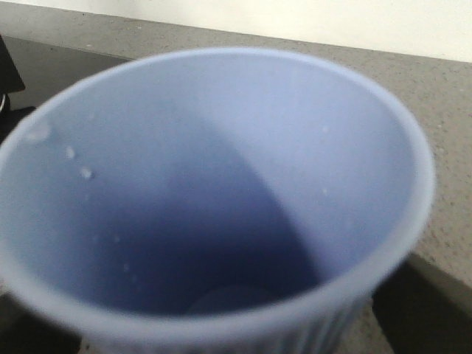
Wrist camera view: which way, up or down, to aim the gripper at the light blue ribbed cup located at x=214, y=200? up
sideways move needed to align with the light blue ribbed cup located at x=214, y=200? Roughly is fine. left: 1 cm
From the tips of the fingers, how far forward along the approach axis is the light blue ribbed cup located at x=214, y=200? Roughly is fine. 2 cm
